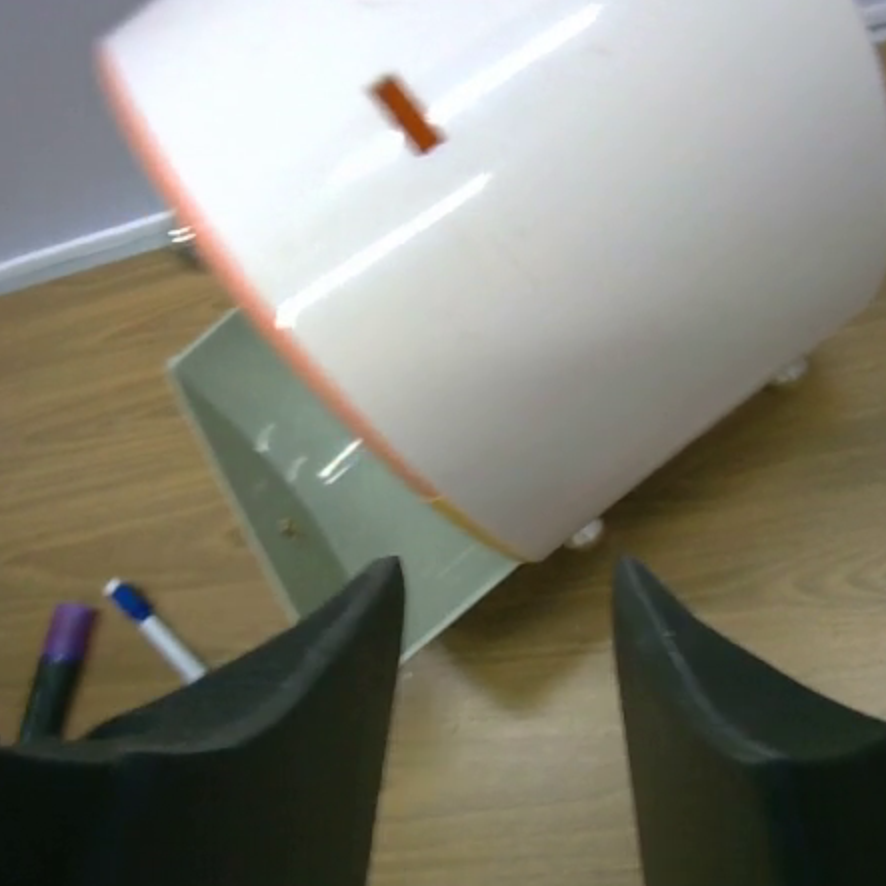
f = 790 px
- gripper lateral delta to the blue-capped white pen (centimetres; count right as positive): -25
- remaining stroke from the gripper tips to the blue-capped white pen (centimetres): 17
